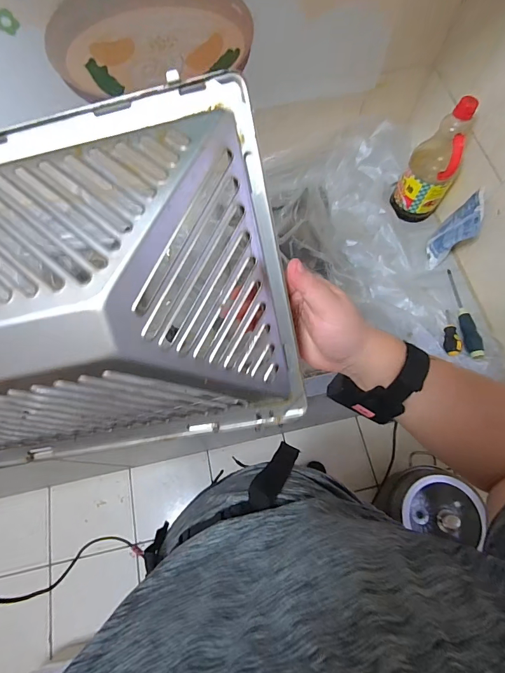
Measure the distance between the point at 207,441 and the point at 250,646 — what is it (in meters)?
1.195

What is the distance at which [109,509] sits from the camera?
1336 mm

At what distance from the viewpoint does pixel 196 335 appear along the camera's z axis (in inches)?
11.29

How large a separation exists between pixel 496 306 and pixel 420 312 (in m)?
0.149

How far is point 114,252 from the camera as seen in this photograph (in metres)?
0.253

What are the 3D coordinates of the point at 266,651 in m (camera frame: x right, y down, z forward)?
(0.009, 0.201, 0.231)

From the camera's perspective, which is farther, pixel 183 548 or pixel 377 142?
pixel 377 142

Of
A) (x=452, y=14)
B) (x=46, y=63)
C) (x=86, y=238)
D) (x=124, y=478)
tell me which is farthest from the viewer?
(x=124, y=478)

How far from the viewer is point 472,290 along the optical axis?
79.4 centimetres

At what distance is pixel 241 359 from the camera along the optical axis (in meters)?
0.314

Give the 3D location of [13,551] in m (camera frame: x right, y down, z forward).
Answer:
(-0.807, 0.725, 1.223)

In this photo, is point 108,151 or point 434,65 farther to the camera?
point 434,65

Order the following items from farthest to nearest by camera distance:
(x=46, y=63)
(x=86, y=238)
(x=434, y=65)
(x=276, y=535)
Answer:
(x=434, y=65) → (x=46, y=63) → (x=276, y=535) → (x=86, y=238)

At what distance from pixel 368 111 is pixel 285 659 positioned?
0.975 metres

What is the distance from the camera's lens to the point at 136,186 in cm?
25.8

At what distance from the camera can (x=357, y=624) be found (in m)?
0.223

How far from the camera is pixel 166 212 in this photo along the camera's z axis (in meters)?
0.259

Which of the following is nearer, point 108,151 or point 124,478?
point 108,151

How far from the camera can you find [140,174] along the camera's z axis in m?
0.259

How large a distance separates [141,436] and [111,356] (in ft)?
0.487

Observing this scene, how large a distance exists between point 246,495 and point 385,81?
0.890 metres

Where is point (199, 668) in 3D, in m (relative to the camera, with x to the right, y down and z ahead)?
(-0.034, 0.215, 0.234)

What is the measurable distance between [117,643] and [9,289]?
28.3 cm
